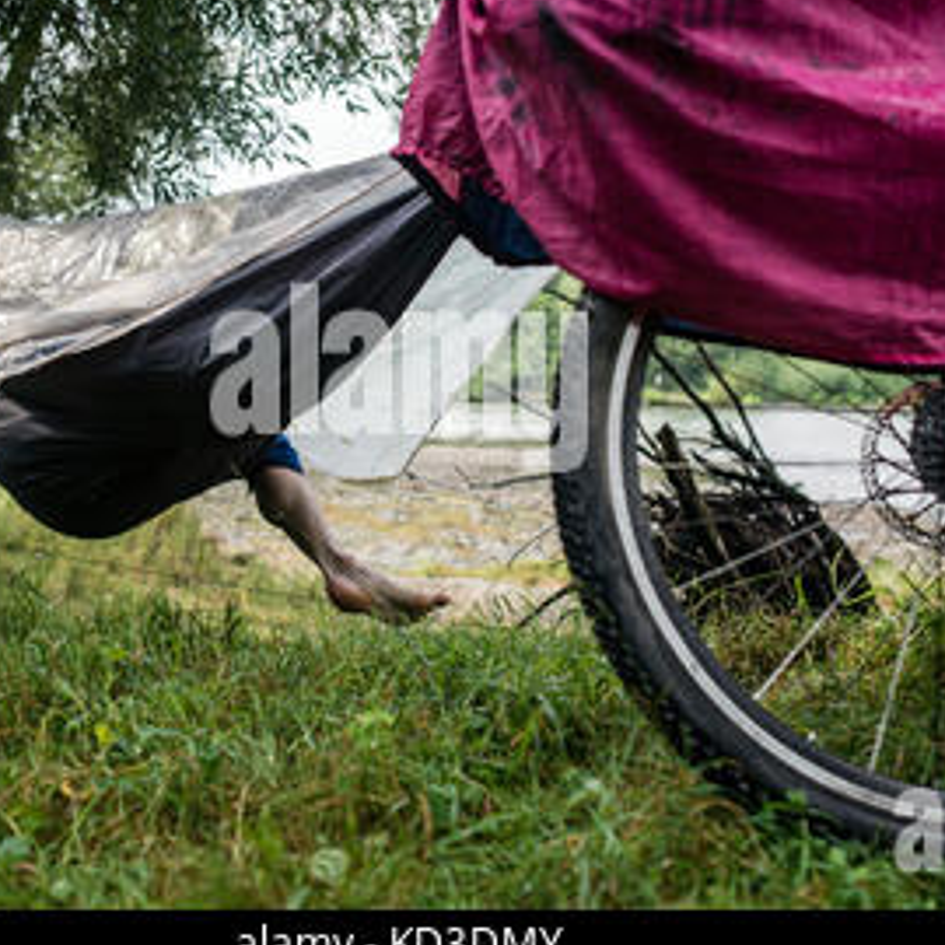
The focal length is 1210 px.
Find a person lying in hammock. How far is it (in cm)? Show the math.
Pixel: (323, 547)
Opposite edges: (253, 460), (407, 624)
Apparent span = sqrt((407 - 253)**2 + (624 - 460)**2) = 225 px
Physical span ~ 48.1 cm
Distance from the camera = focal length * physical span / apparent span = 1210 * 48.1 / 225 = 258.7 cm
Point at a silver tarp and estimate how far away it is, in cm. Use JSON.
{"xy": [36, 306], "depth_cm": 240.1}
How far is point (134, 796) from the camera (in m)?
1.64
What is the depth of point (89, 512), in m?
2.63
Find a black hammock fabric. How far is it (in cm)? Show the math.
Pixel: (169, 372)
Opposite edges: (12, 495), (442, 215)
Apparent span = sqrt((442 - 12)**2 + (495 - 215)**2) = 513 px
Physical span ~ 103.0 cm
Distance from the camera = focal length * physical span / apparent span = 1210 * 103.0 / 513 = 242.9 cm
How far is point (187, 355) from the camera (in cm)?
225.3
